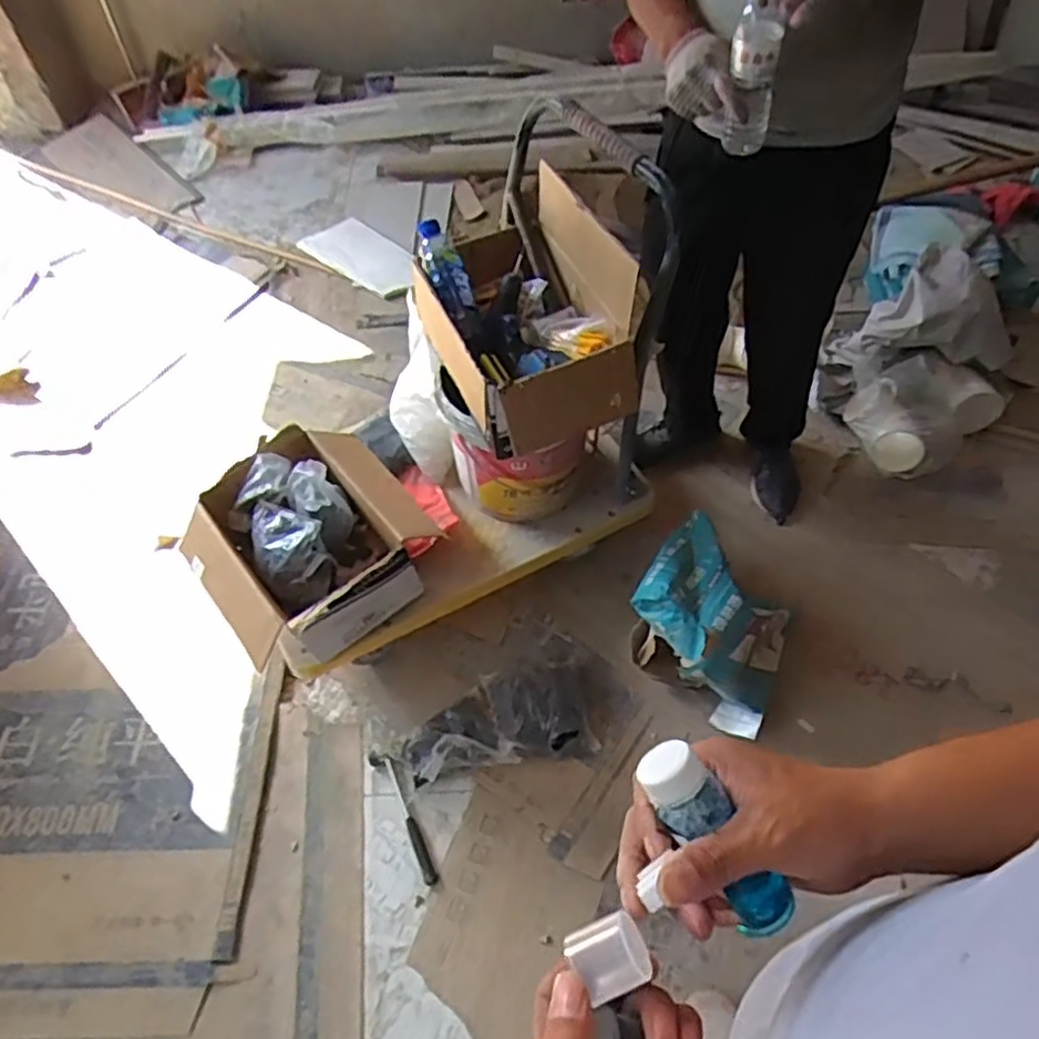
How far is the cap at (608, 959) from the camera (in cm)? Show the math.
Endpoints: (592, 922), (628, 994)
True span ≈ 3.9 cm
Apparent span = √((628 − 592)² + (994 − 922)²) = 80 px
Focal length ≈ 750 px
Depth = focal length × true span ÷ apparent span = 750 × 3.9 ÷ 80 = 36.6 cm
